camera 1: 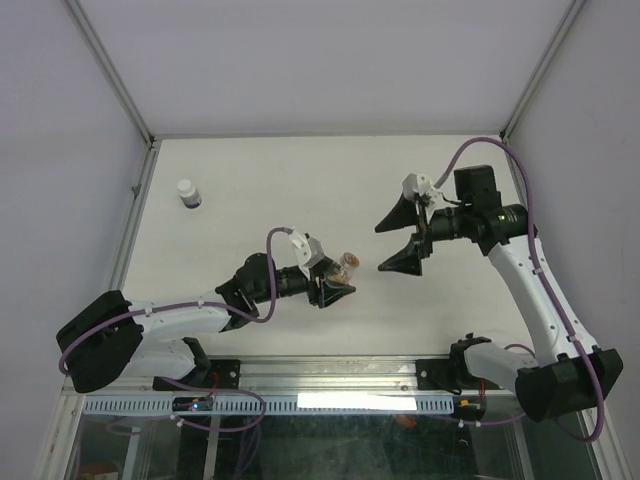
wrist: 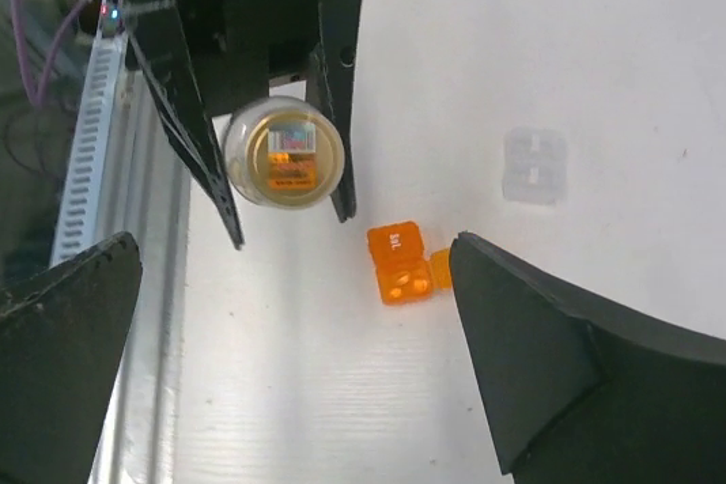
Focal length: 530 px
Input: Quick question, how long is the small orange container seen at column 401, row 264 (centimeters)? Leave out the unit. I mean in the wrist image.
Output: 5.7
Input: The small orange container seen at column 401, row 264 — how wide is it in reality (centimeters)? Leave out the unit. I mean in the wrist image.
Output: 3.9
